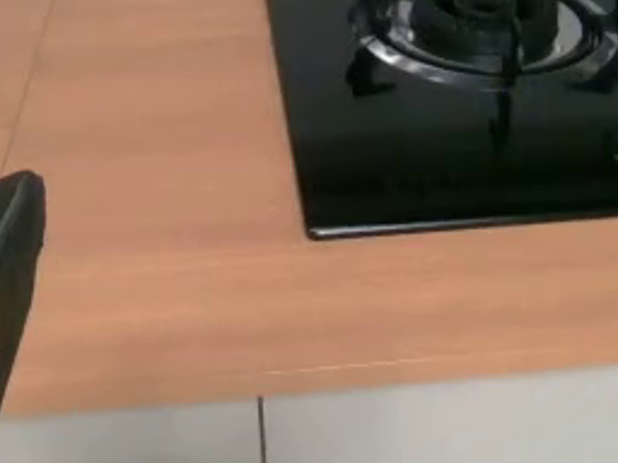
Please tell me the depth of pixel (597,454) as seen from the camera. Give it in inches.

21.3

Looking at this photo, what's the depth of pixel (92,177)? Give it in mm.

516

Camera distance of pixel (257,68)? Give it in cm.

62.2

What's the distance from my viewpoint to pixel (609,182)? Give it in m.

0.517

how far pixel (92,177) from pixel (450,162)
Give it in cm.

23.7

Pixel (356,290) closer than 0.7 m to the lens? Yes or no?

yes

